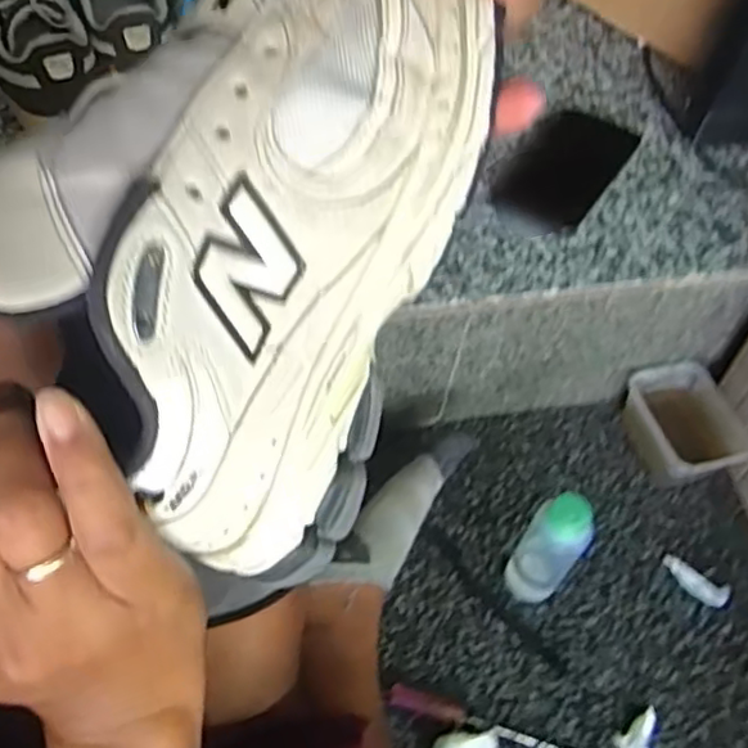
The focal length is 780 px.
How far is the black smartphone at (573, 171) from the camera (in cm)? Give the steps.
Edge pixels: (601, 117), (513, 229)
Physical size across the view: about 12.8 cm
Size in the image = sqrt((601 - 513)^2 + (229 - 117)^2) = 142 px
Depth = focal length * physical size / size in the image = 780 * 12.8 / 142 = 70.3 cm
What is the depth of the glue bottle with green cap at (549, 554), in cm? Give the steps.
Edge pixels: (584, 497), (516, 600)
Physical size across the view: about 9.8 cm
Size in the image = sqrt((584 - 516)^2 + (600 - 497)^2) = 123 px
Depth = focal length * physical size / size in the image = 780 * 9.8 / 123 = 62.1 cm
